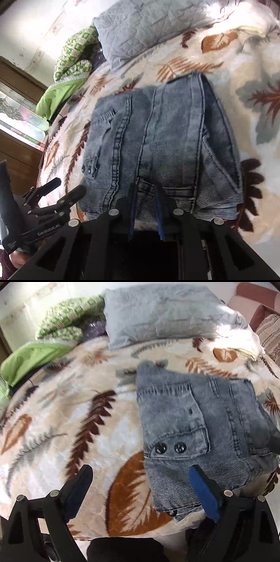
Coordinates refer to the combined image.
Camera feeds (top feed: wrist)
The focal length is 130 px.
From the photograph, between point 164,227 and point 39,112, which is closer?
point 164,227

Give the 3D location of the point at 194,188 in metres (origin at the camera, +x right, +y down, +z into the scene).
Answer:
(0.049, 0.043, 0.106)

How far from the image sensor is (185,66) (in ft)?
0.860

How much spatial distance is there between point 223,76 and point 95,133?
0.863 feet

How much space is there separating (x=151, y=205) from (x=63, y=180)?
1.028 ft

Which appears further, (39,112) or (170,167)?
(39,112)

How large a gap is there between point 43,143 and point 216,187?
124.9 cm

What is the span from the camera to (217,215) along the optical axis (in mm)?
96

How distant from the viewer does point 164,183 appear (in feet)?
0.409

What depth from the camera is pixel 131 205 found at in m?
0.085

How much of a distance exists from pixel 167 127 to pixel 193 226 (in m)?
0.107

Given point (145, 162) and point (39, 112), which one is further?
point (39, 112)

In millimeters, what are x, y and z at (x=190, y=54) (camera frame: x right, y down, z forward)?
(129, -229, 277)

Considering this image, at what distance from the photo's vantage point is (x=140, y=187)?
133 mm

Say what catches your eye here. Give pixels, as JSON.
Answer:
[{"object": "patterned glass window", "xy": [1, 103]}]

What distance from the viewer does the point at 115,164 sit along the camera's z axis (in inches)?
6.16

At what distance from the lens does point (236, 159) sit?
0.092 m

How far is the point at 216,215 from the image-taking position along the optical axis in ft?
0.317
